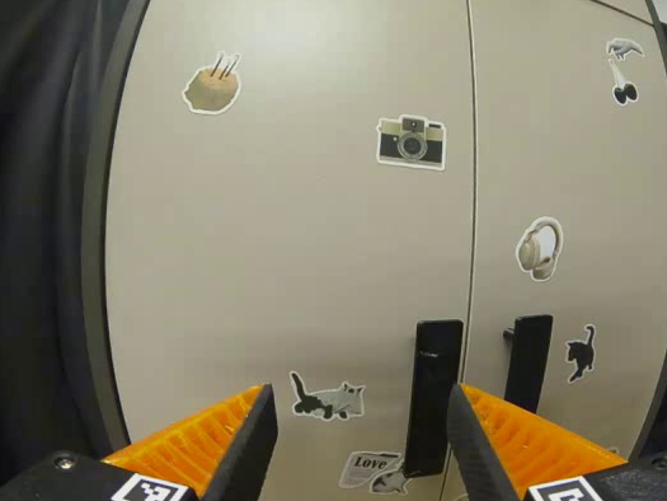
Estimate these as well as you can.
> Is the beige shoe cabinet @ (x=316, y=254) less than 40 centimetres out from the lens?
Yes
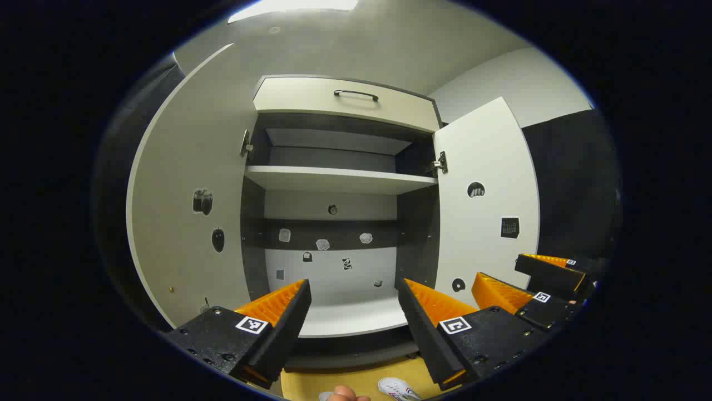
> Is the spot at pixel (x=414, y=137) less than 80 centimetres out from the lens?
Yes
